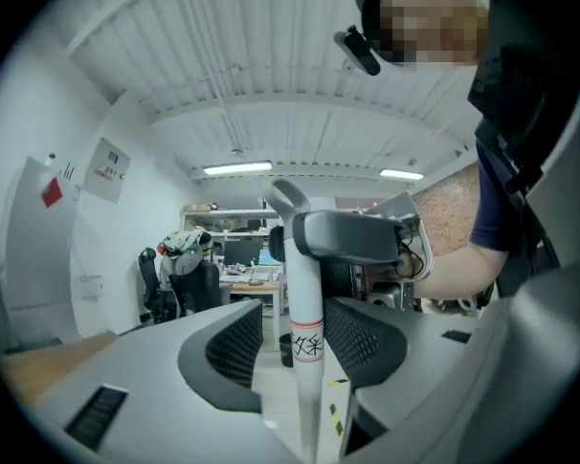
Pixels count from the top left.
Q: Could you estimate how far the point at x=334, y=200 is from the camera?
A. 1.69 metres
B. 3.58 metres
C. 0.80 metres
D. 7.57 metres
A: B
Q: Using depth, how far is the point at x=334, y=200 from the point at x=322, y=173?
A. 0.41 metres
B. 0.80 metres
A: B
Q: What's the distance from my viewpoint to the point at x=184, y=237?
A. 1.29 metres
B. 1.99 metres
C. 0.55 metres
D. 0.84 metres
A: D
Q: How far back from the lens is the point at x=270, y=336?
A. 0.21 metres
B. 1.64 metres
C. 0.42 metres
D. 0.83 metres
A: B
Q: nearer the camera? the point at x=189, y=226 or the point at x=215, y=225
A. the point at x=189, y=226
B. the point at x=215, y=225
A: A
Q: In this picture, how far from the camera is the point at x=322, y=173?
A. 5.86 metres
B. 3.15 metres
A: B
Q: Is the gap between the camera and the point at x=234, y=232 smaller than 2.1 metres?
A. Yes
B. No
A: B
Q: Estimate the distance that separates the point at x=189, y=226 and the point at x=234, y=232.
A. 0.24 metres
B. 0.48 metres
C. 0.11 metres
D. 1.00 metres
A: D
